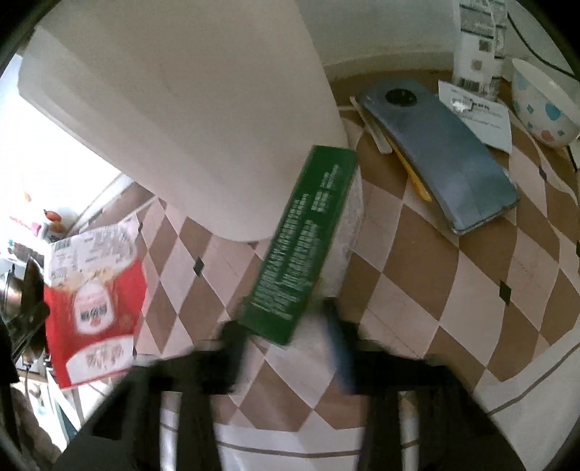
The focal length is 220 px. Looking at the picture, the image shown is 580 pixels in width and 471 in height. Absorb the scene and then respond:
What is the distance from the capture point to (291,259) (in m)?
0.088

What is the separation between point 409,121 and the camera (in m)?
0.131

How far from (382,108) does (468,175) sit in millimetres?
86

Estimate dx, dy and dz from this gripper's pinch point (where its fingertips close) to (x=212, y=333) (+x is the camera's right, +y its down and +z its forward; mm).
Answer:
(-60, 32, 25)

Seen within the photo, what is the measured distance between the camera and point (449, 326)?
3.93 inches

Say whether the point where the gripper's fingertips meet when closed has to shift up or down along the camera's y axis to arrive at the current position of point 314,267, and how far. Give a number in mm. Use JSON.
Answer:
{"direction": "up", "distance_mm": 28}

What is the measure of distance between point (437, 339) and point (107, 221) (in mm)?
443

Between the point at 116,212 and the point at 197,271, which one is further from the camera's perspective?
the point at 116,212

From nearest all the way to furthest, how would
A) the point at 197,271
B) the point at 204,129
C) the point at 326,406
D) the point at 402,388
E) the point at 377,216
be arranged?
the point at 402,388
the point at 204,129
the point at 326,406
the point at 377,216
the point at 197,271

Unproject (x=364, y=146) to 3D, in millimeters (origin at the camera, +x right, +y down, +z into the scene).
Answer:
(62, -81, 163)

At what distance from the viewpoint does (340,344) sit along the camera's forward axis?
7.7cm

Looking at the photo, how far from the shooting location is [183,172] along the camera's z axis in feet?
0.311

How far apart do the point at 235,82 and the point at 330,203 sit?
0.069 meters

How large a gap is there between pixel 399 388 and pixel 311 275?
53mm

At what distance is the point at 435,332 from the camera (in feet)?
0.337

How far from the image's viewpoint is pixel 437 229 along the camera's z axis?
0.403 ft

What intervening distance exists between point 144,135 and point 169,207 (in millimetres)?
174

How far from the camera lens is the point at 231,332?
0.274 feet

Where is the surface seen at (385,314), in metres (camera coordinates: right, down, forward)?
(0.057, 0.042, 0.119)

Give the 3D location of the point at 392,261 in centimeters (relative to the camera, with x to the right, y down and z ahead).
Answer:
(6.4, 1.0, 12.8)

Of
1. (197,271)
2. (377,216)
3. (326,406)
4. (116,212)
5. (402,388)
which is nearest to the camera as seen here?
(402,388)

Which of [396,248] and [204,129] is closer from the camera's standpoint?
[204,129]

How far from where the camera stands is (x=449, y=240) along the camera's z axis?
117 millimetres

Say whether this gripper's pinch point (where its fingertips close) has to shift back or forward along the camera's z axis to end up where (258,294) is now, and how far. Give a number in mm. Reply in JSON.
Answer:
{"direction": "back", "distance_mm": 43}

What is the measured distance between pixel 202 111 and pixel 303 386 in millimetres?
159

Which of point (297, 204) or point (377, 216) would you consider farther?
point (377, 216)

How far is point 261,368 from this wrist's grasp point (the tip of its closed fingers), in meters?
0.052
